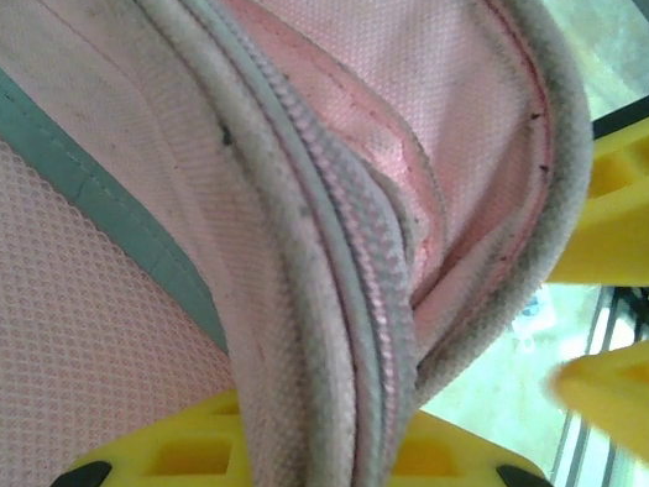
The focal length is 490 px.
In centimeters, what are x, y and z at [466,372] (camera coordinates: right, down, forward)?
(7.8, 7.0, 27.0)

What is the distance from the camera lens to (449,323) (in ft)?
0.218

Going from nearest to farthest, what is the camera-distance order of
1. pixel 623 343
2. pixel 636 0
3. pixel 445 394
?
pixel 445 394 < pixel 623 343 < pixel 636 0

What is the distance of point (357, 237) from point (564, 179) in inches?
1.31

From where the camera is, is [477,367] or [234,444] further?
[477,367]

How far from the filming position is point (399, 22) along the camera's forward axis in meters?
0.077

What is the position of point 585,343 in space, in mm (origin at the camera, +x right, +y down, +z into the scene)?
(176, 67, 335)

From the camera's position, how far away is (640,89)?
1.654 feet

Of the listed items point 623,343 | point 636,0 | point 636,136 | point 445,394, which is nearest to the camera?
point 636,136

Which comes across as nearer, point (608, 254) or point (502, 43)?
point (502, 43)

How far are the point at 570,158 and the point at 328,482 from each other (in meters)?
0.053

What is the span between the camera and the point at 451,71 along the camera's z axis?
7.6cm

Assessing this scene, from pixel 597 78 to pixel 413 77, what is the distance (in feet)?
1.527

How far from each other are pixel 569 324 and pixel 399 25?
306 mm

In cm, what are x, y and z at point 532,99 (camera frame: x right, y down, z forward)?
(3.0, -2.1, 7.0)

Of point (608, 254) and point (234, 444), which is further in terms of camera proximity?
point (608, 254)

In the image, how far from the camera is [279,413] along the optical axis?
0.054 meters

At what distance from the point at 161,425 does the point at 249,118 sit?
49 mm

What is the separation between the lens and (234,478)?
61mm

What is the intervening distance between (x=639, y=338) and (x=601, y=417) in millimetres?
329

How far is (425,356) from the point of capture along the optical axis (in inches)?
2.56

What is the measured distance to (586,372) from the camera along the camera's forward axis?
100 mm

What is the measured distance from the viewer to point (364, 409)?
0.055m
